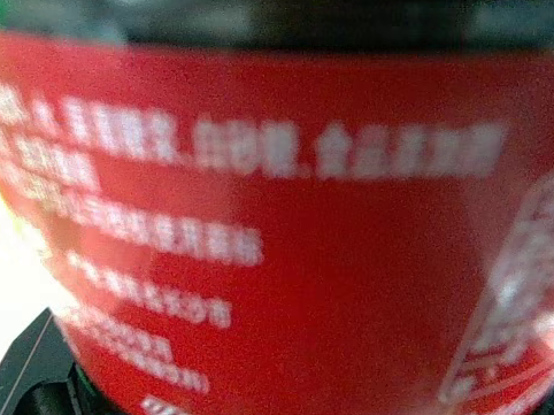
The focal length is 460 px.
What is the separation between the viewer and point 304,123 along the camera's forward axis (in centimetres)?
3.7

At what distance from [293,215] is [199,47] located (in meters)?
0.016

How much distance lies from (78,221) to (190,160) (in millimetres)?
15

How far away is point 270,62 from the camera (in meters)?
0.035

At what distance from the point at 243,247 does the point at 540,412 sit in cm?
5.3

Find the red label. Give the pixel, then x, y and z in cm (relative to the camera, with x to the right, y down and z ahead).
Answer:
(266, 256), at (-0.1, 0.5, 4.2)

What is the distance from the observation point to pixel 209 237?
1.65 inches

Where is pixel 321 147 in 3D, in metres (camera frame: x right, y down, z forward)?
(0.004, -0.005, 0.037)

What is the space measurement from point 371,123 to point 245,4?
0.014 meters

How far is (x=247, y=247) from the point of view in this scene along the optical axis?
0.137 ft

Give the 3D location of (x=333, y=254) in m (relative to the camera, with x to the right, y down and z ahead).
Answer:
(0.005, 0.004, 0.042)

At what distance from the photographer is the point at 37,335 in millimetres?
65

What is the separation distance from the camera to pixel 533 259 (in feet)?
0.153

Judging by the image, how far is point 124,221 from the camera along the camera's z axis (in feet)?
0.140

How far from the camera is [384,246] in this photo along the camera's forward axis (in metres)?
0.042
